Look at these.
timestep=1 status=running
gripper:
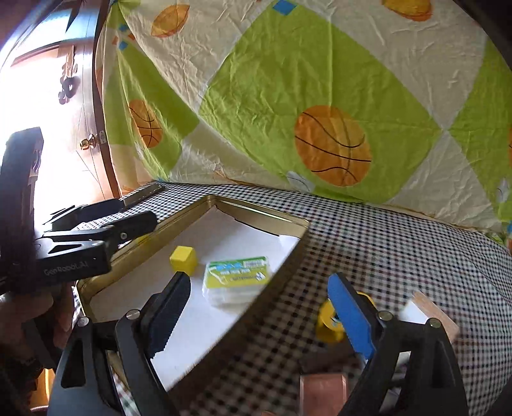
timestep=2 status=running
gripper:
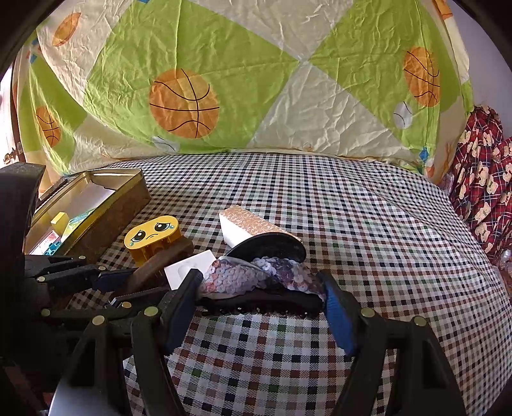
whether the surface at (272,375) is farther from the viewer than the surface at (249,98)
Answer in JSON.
{"value": false}
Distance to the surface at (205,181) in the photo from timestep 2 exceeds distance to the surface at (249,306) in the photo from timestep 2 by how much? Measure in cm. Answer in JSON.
{"value_cm": 22.6}
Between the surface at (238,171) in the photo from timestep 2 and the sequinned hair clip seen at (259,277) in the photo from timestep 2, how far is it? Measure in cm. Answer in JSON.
{"value_cm": 27.5}
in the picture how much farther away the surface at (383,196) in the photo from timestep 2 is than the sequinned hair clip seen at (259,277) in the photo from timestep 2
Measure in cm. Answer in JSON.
{"value_cm": 19.1}
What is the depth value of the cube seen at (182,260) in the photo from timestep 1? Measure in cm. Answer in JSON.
{"value_cm": 23.2}
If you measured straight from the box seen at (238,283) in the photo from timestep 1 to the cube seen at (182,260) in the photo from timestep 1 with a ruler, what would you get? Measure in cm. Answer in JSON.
{"value_cm": 8.3}
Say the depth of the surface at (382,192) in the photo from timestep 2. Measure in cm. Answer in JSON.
{"value_cm": 29.4}
